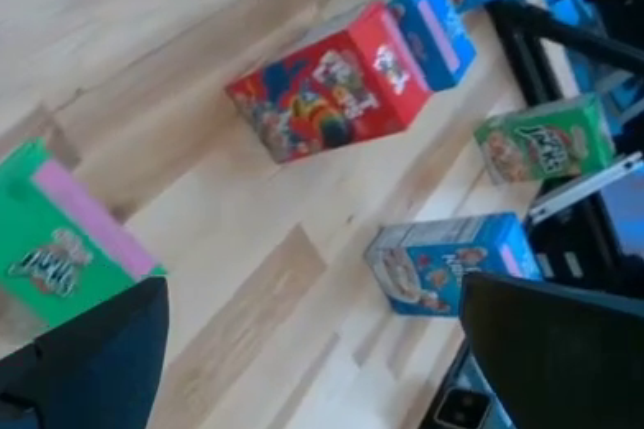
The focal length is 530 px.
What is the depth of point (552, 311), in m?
0.082
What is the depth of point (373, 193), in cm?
49.6
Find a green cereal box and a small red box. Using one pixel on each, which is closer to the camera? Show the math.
Green cereal box: pixel (546, 142), depth ≈ 58.4 cm
Small red box: pixel (342, 94), depth ≈ 33.4 cm
Comparison: 33.4 < 58.4
Closer: small red box
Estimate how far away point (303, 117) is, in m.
0.366
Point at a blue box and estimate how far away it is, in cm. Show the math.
Pixel: (421, 253)
Opposite edges: (377, 276), (534, 258)
Size in the image = √((534 − 377)² + (276 − 258)²) = 158 px
Actual size ≈ 12.8 cm
Distance = focal length × actual size ÷ size in the image = 530 × 12.8 ÷ 158 = 42.9 cm
